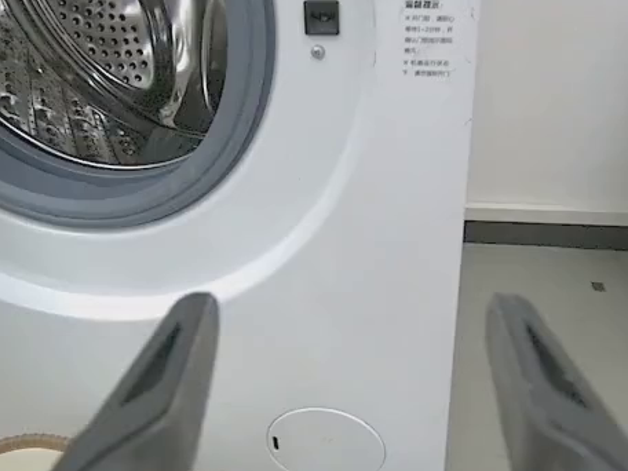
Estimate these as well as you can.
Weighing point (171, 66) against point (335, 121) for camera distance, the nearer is point (335, 121).
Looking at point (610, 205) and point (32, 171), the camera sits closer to point (32, 171).
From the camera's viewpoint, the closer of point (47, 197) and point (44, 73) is point (47, 197).
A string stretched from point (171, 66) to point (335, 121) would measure 481 millimeters.
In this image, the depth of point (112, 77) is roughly 887 millimeters.
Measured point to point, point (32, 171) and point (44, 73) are 294 millimeters apart.
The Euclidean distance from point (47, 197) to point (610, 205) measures 800 millimeters.
